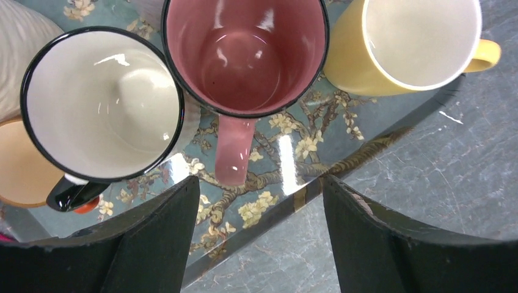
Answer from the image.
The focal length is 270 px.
Operator: The black-rimmed white cup located at x=103, y=103: how far in front of the fingers, along the direction the hand points (meters)? No need to be exact. Tell me briefly.
Robot: Around 0.09 m to go.
Operator: How far does the hand have to reach forward to get level with the yellow cup located at x=405, y=43 (meters)? No need to be exact. Tell me briefly.
Robot: 0.13 m or so.
Operator: Tool tip moves 0.07 m along its heading. Still short of the pink mug located at x=245, y=46 afterwards? (yes/no)
Robot: Yes
Operator: Side offset from my fingertips to the yellow cup located at x=405, y=43 (meters)? No need to be exact. Tell me briefly.
Robot: Roughly 0.12 m right.
